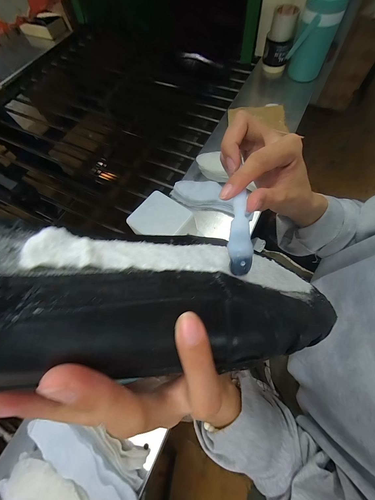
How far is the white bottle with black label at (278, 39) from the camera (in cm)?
74.2
